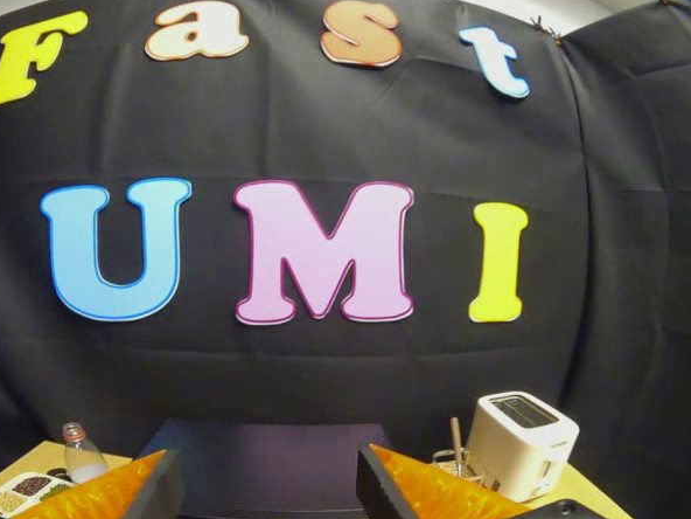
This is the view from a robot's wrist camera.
> From this vantage point, how far off is the white slot toaster at pixel column 523, row 443?
About 50.6cm
> How far is the surface at column 319, row 344 from where the picture was taken?
About 71.7cm
> Nearer to camera: the surface at column 497, row 389, or the surface at column 137, row 393?
The surface at column 137, row 393
> What's the z-distance of the surface at column 168, row 119 from the camera?
About 65.4cm
> Can you tell if the surface at column 137, row 63 is more than 120cm away from the camera?
No
> So how far away from us is the surface at column 77, row 247 in this picture?
About 61.4cm
> Tell me if the surface at column 309, row 310 is beyond 29cm from the camera.
Yes
